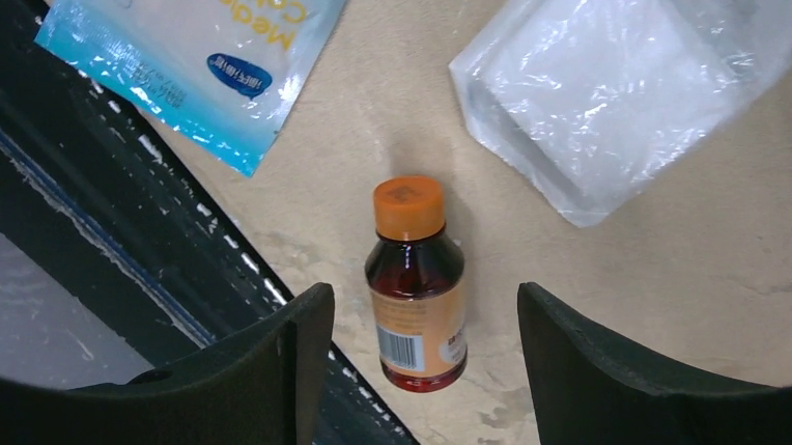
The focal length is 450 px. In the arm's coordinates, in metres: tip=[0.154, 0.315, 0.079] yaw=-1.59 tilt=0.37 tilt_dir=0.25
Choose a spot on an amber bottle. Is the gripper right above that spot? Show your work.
Amber bottle: pixel (416, 288)
Spot straight below the gripper: (436, 233)
Offset right in the picture: about -0.008 m
Offset up in the picture: about -0.021 m
Picture right, in the arm's axes = (cos(yaw), sin(yaw)) = (cos(-1.59), sin(-1.59)) = (-0.019, -1.000)
Picture up, in the arm's axes = (-sin(yaw), cos(yaw)) = (1.000, -0.019)
Move = offset right * picture right + offset up * picture up = -0.008 * (-0.019, -1.000) + (-0.021) * (1.000, -0.019) = (-0.021, 0.008) m
New position = tip + move = (0.154, 0.315) + (-0.021, 0.008) = (0.133, 0.323) m
Length of the move = sqrt((-0.021)^2 + 0.008^2) = 0.022 m
Lined up (within 0.02 m)? 0.022 >= 0.02, so no
